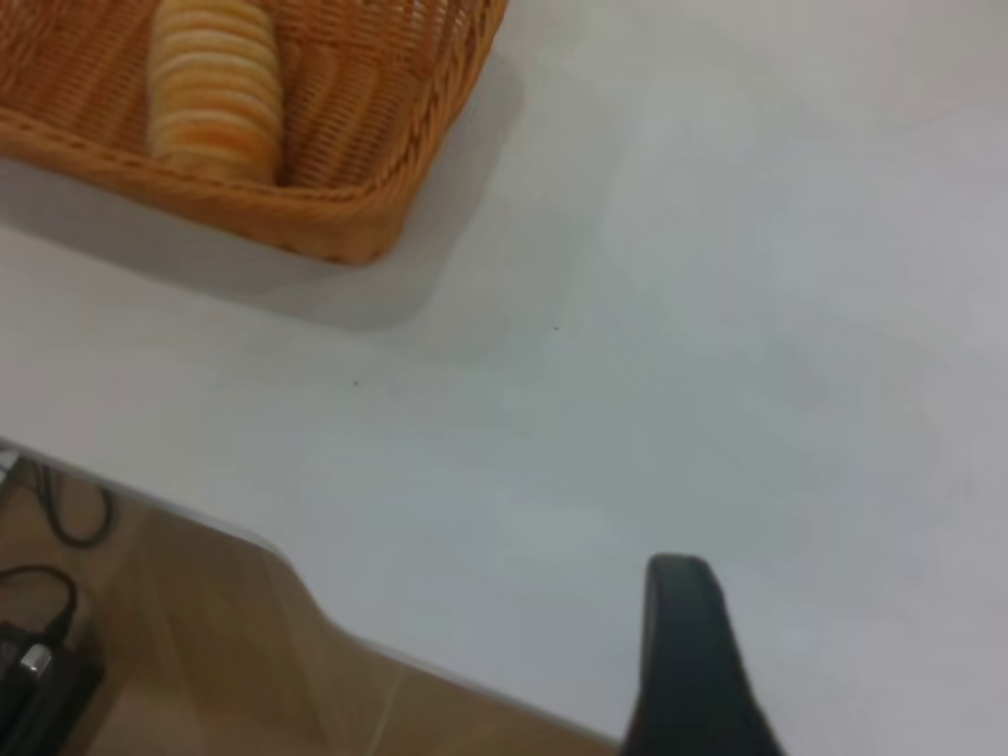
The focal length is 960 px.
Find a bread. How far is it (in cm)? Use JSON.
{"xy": [214, 125], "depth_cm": 44.9}
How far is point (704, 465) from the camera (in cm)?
44.8
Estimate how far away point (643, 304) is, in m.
0.49
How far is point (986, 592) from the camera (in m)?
0.43
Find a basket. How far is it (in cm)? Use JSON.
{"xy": [380, 71], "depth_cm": 54.0}
